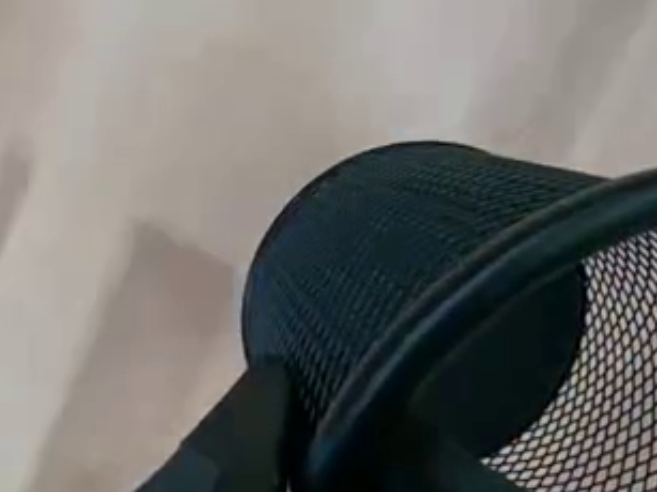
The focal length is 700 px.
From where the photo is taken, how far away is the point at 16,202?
228mm

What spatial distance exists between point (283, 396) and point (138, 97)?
16.5 cm

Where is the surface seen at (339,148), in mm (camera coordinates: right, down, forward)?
(3, -32, 234)

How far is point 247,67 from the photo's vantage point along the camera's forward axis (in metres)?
0.228

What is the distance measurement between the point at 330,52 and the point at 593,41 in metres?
0.084

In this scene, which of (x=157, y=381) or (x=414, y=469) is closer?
(x=414, y=469)

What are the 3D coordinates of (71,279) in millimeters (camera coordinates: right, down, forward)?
(-90, 12, 233)

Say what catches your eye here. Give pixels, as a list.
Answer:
- black mesh cup [576, 341]

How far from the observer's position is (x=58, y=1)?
22.0 centimetres

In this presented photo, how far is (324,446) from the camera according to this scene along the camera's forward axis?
0.073 metres

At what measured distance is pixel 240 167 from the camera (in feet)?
0.762

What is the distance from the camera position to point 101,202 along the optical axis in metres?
0.230

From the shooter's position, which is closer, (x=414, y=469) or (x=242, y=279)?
(x=414, y=469)

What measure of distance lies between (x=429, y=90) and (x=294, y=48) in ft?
0.151

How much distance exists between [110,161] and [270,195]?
0.056m

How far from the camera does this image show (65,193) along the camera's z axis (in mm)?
229

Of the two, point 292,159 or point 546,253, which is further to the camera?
point 292,159

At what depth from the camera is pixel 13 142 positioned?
0.737 feet
